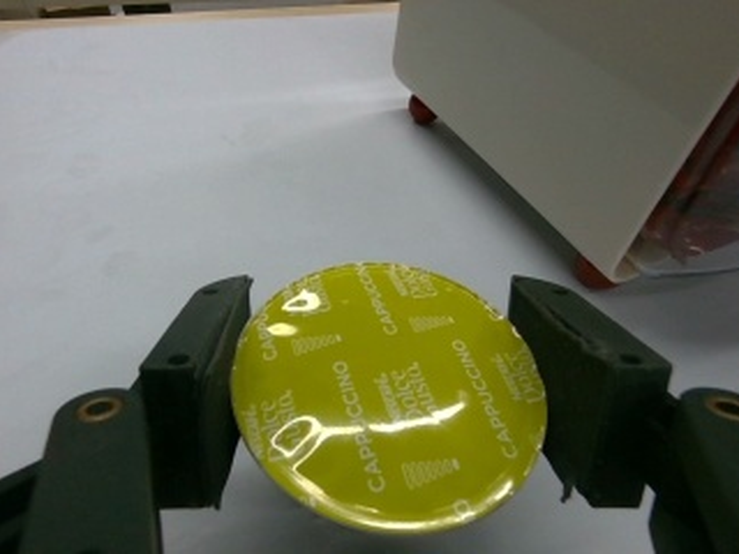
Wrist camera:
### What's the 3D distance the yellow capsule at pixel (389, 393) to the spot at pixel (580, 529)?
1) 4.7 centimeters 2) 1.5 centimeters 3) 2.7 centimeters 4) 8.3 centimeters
4

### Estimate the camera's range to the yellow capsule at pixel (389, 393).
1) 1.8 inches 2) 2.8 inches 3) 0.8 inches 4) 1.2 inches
2

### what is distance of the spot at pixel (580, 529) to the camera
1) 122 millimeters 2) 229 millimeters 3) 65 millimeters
1

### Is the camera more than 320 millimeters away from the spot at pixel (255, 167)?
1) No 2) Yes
1

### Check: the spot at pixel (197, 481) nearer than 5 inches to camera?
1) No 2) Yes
2

